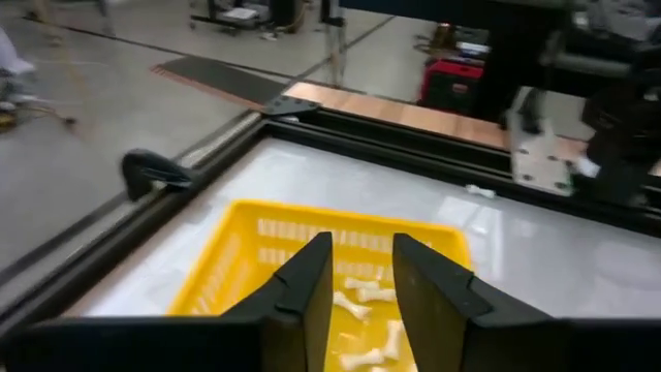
The camera sees the spot at pixel (118, 199) at a depth of 1.54 m.
From the lens, the spot at pixel (276, 168) is about 0.35 m away.
The distance from the spot at pixel (118, 199) to the spot at pixel (276, 168) is 1.51 m.
From the spot at pixel (485, 70) to the spot at pixel (530, 215) it is 0.38 m.
